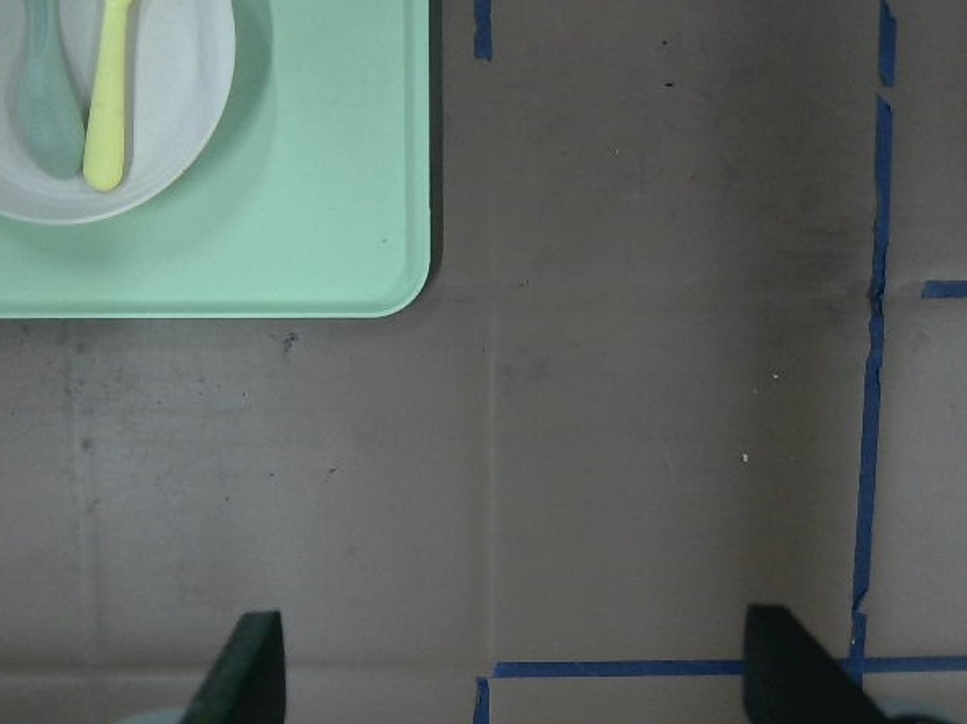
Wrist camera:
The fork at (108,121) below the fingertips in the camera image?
No.
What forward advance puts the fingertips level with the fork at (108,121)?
Roughly 27.7 cm.
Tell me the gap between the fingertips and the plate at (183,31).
Roughly 39.3 cm.
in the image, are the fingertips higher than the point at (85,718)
Yes.
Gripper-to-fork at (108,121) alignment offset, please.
Left 20.7 cm, up 16.1 cm.
